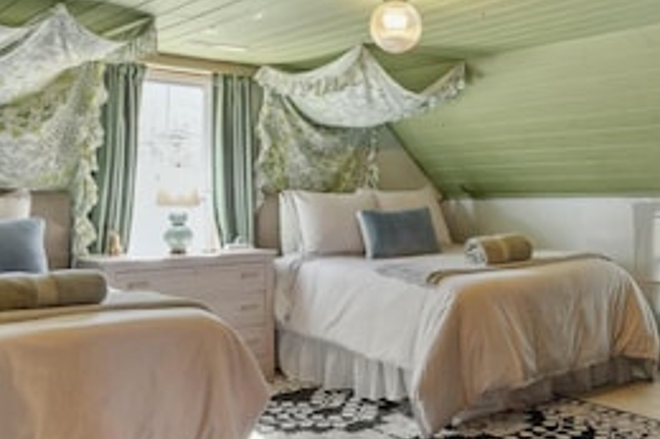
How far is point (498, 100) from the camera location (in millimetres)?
4624

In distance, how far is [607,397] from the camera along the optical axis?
12.6 feet

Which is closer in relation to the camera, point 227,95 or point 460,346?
point 460,346

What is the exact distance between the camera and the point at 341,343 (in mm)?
4079

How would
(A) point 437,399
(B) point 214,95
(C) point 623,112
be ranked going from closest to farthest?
1. (A) point 437,399
2. (C) point 623,112
3. (B) point 214,95

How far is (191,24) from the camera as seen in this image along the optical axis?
12.6 ft

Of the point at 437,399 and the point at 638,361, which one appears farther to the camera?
the point at 638,361

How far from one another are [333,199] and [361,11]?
1763 mm

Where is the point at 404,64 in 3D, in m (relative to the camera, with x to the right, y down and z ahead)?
(0.48, -0.96, 4.61)

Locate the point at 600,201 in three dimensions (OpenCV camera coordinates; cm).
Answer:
(183, -12, 483)

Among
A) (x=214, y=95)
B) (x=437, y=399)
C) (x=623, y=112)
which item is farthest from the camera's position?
(x=214, y=95)

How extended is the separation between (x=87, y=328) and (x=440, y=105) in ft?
9.62

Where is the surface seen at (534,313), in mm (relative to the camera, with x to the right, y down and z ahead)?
(1028, 467, 3638)

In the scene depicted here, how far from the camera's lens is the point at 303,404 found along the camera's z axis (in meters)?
3.95

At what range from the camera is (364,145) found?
556 cm

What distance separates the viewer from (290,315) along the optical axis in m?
4.55

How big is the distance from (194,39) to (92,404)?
7.76 ft

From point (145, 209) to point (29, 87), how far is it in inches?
42.4

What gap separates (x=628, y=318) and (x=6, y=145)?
347 centimetres

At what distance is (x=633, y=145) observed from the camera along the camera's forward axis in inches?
170

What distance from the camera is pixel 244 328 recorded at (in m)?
4.50

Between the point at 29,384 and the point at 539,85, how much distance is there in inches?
123
